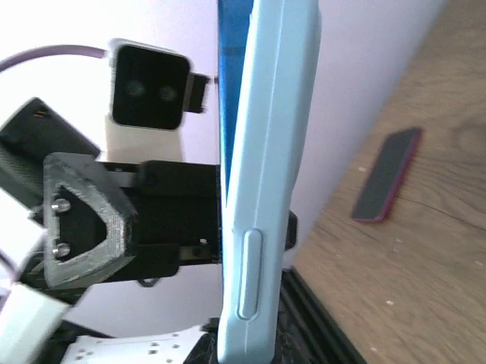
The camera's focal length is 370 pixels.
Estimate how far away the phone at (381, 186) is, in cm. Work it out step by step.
Real size: about 14.7 cm
Endpoints: (366, 221), (408, 128)
Size in the image = sqrt((408 - 366)^2 + (221 - 128)^2) = 102 px
Depth = focal length * real size / size in the image = 370 * 14.7 / 102 = 53.3 cm
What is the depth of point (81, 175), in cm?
16.1
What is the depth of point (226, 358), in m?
0.073
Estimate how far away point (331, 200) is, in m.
0.650
